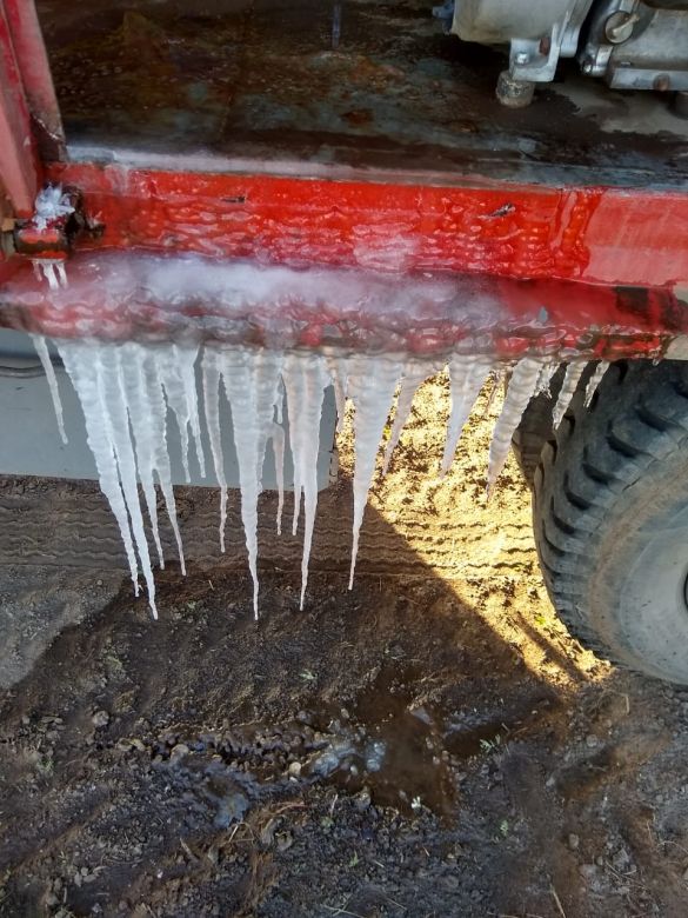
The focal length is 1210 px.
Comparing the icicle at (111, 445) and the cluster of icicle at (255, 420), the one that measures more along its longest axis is the cluster of icicle.
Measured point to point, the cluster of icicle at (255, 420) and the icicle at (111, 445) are 0.5 feet apart.
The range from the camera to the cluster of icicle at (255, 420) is 4.1 feet.
